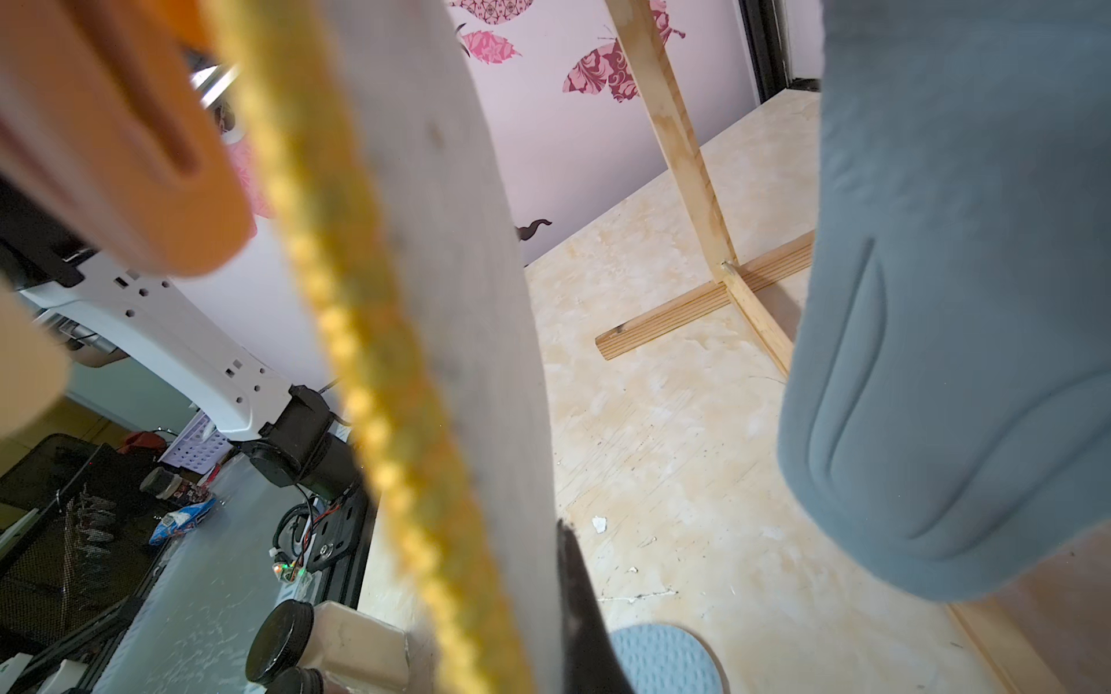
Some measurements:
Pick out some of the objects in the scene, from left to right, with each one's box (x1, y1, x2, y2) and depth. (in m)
1. jar with black lid: [245, 600, 409, 692]; 0.271 m
2. wooden stand: [595, 0, 1065, 694]; 0.390 m
3. light blue round coaster: [610, 625, 723, 694]; 0.224 m

